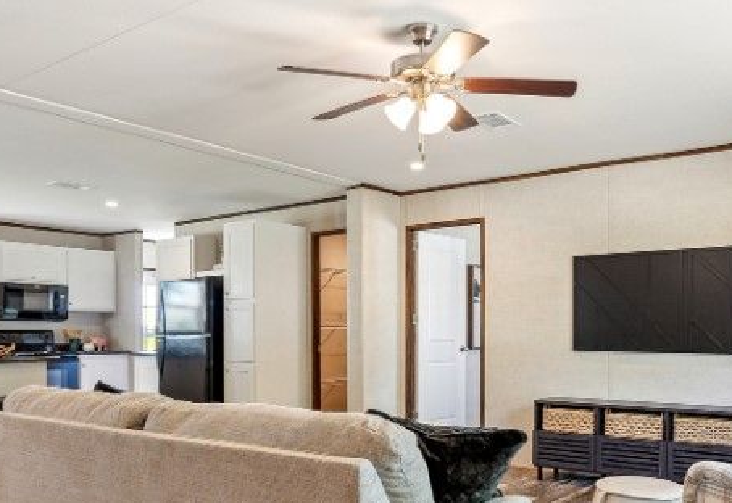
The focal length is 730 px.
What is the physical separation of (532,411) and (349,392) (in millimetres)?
1652

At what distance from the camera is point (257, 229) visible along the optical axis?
7059mm

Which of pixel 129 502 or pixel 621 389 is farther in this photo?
pixel 621 389

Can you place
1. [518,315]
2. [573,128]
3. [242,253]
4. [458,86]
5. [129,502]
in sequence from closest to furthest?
[129,502]
[458,86]
[573,128]
[518,315]
[242,253]

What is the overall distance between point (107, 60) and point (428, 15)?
160 cm

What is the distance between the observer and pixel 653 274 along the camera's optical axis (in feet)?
17.3

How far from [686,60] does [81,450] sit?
3.14 m

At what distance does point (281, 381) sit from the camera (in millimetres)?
7065

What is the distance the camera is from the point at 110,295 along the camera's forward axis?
9405 millimetres

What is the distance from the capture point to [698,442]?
15.2 ft

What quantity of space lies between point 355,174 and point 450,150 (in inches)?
42.4

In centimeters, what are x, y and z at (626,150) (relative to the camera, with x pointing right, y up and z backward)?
(186, 70, -527)

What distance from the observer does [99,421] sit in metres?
2.52

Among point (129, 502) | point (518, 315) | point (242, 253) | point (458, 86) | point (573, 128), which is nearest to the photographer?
point (129, 502)

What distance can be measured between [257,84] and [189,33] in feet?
2.27

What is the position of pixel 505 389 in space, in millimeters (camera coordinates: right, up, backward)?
(1165, -1158, -5962)

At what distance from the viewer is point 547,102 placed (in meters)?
4.21

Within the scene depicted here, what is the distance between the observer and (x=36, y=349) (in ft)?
28.1

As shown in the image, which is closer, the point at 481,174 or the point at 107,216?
the point at 481,174

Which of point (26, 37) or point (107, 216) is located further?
point (107, 216)

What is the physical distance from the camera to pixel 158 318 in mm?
7666

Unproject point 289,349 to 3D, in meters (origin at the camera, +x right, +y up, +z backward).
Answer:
(-0.75, -0.98, -7.20)

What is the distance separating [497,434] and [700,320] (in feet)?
11.4
